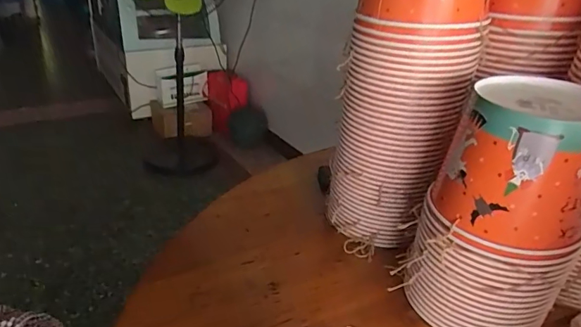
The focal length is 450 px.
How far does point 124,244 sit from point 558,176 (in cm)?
165.2

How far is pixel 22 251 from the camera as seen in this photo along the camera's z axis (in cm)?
170.2

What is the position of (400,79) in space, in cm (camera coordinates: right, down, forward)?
(13.7, -10.5, 58.9)

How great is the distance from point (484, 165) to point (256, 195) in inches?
16.21

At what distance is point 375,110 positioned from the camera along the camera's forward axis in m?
0.615

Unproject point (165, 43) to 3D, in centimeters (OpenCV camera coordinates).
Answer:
(-77.9, -73.9, 278.7)

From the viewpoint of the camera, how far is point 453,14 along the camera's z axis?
1.767ft

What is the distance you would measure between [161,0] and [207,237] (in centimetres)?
175.0

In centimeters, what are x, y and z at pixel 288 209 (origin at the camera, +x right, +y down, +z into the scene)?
(-0.5, 7.8, 75.0)

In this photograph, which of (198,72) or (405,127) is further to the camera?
(198,72)

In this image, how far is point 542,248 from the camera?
18.01 inches

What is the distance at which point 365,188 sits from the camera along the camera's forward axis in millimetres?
645

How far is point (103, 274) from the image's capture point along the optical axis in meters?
1.678

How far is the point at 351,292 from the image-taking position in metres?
0.581

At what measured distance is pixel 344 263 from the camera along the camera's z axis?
2.082 feet

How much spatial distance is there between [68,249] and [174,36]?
1.439m

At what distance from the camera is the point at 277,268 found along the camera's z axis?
1.994ft

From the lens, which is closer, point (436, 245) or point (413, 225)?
point (436, 245)

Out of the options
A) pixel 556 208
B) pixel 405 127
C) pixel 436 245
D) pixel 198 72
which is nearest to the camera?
pixel 556 208

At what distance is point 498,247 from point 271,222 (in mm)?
343

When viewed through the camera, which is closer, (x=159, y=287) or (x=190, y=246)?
(x=159, y=287)

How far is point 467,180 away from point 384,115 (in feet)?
0.580

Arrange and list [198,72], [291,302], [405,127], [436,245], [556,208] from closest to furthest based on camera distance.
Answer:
[556,208] → [436,245] → [291,302] → [405,127] → [198,72]
